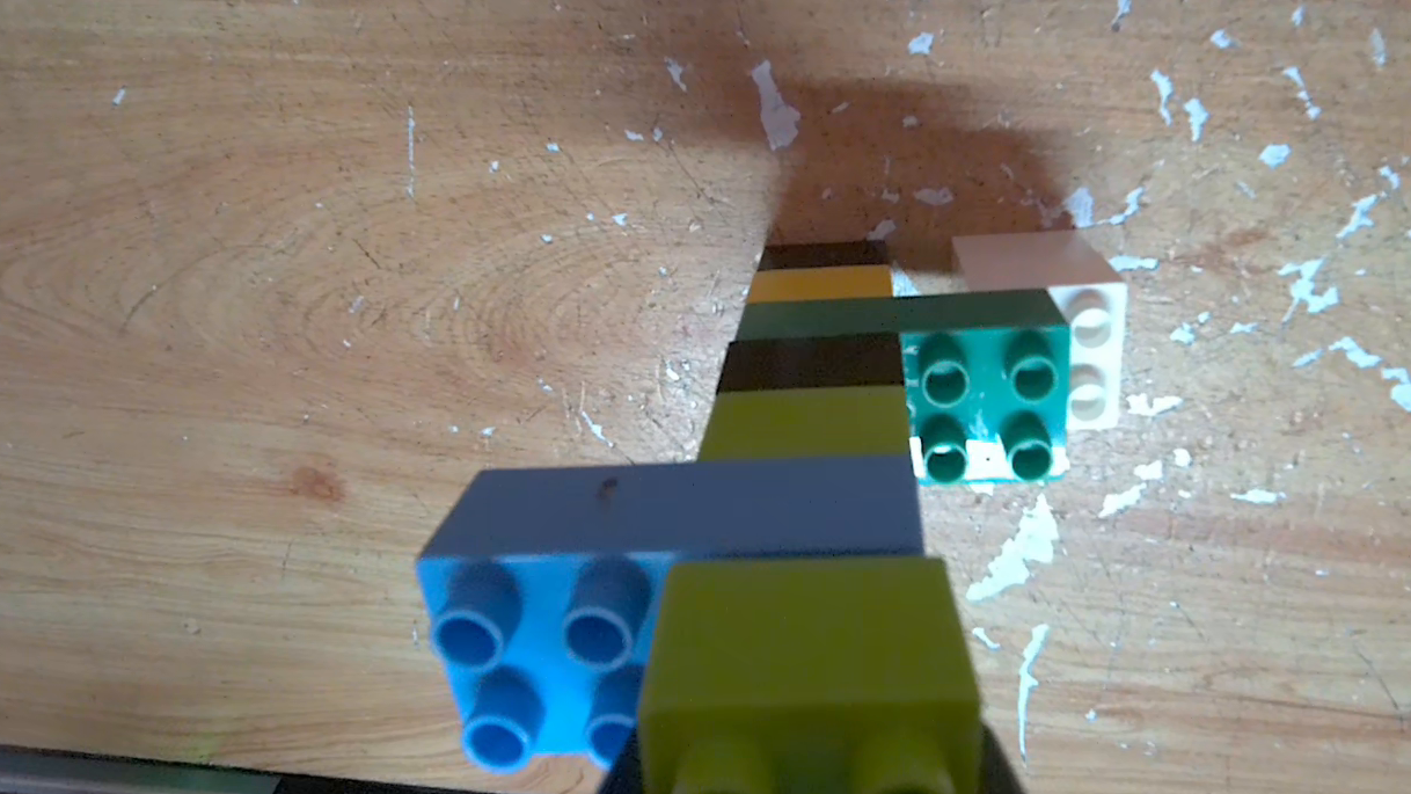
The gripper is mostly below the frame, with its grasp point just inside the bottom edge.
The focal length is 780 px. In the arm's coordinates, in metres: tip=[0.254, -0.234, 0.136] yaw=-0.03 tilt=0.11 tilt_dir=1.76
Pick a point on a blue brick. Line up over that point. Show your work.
Blue brick: pixel (546, 560)
Where the gripper would land: (812, 346)
Offset right in the image ≈ -0.027 m
Offset up in the image ≈ 0.031 m (measured parallel to the ground, though from here the point appears below the landing spot)
Image right, in the arm's axes = (cos(yaw), sin(yaw)) = (cos(-0.03), sin(-0.03)) = (1.000, -0.030)
Image up, in the arm's axes = (-sin(yaw), cos(yaw)) = (0.030, 1.000)
Move = offset right * image right + offset up * image up = -0.027 * (1.000, -0.030) + 0.031 * (0.030, 1.000) = (-0.026, 0.032) m
New position = tip + move = (0.254, -0.234) + (-0.026, 0.032) = (0.228, -0.202) m
Length of the move = sqrt((-0.026)^2 + 0.032^2) = 0.041 m
Lined up to begin with (within 0.02 m)? 0.041 >= 0.02, so no
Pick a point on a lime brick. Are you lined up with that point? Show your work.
Lime brick: pixel (808, 720)
Where the gripper would land: (812, 346)
Offset right in the image ≈ 0.001 m
Offset up in the image ≈ 0.031 m (measured parallel to the ground, though from here the point appears below the landing spot)
Image right, in the arm's axes = (cos(yaw), sin(yaw)) = (cos(-0.03), sin(-0.03)) = (1.000, -0.030)
Image up, in the arm's axes = (-sin(yaw), cos(yaw)) = (0.030, 1.000)
Move = offset right * image right + offset up * image up = 0.001 * (1.000, -0.030) + 0.031 * (0.030, 1.000) = (0.002, 0.031) m
New position = tip + move = (0.254, -0.234) + (0.002, 0.031) = (0.256, -0.203) m
Length of the move = sqrt(0.002^2 + 0.031^2) = 0.031 m
Lined up (within 0.02 m)? 0.031 >= 0.02, so no
